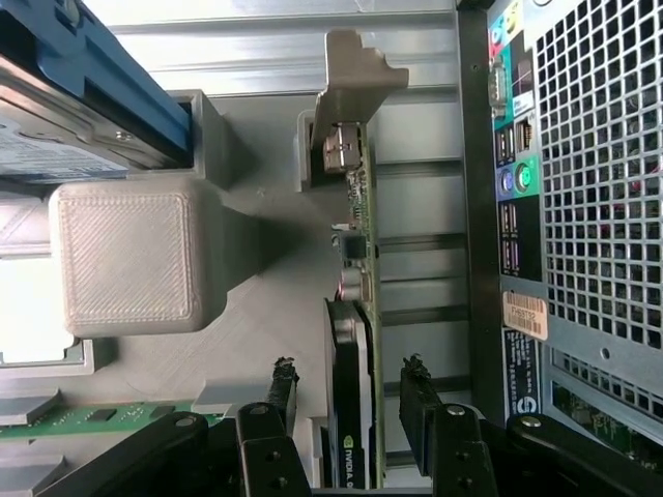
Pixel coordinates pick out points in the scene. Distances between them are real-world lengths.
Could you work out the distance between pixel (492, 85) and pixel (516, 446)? 6.4 inches
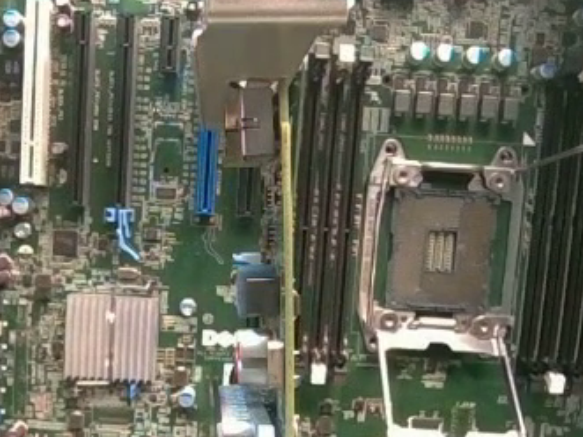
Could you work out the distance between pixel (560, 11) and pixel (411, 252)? 5.2 inches
